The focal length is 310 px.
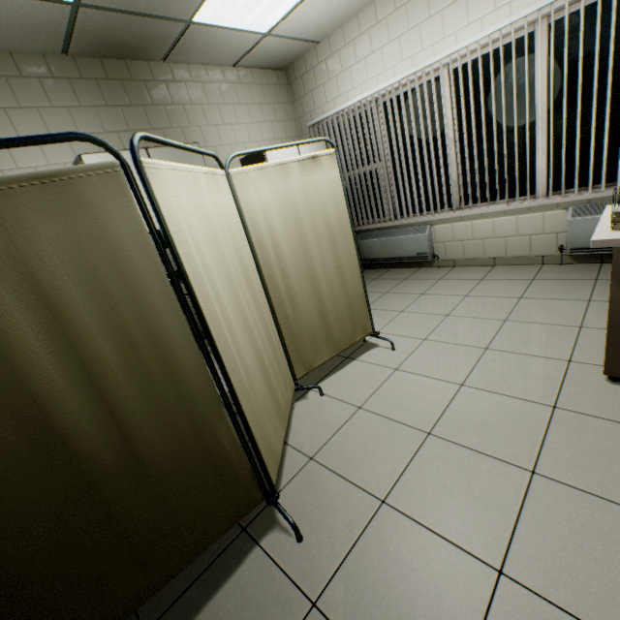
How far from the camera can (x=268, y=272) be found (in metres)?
2.13

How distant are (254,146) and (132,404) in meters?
4.47

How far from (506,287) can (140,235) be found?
350 cm

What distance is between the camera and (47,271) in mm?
916

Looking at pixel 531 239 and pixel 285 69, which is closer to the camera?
pixel 531 239

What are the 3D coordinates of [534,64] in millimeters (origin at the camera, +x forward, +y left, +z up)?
(3115, -2254, 2468)

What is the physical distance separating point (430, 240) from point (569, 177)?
5.12ft

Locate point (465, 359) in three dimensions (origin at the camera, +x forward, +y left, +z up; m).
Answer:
(2.35, -1.18, -0.38)

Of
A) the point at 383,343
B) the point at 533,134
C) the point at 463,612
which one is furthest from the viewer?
the point at 533,134

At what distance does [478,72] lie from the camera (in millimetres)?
3436

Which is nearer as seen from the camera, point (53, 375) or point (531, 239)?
point (53, 375)

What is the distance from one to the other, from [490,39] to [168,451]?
442cm

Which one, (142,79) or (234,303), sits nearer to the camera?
(234,303)

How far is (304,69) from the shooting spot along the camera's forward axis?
4.64m

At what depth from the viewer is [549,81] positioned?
3092mm

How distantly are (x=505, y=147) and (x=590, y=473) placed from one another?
3.30 m

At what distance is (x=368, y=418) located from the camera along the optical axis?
80.3 inches

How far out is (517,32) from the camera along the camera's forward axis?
122 inches

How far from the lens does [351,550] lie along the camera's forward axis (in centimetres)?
134

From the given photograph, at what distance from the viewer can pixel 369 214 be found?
191 inches

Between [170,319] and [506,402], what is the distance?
192 centimetres

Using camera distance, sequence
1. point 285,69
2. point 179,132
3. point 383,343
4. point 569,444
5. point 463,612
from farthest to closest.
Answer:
point 285,69 → point 179,132 → point 383,343 → point 569,444 → point 463,612

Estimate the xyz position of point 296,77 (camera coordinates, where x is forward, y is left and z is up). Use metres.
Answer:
(4.79, 0.20, 3.58)
